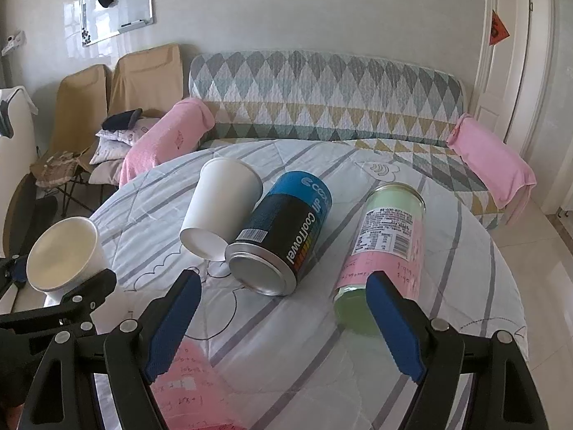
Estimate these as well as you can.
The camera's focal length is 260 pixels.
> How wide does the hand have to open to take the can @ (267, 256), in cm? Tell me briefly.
About 5.7 centimeters, judging by the image.
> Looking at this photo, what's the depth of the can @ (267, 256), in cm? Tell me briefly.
Roughly 17.6 centimeters from the viewpoint.
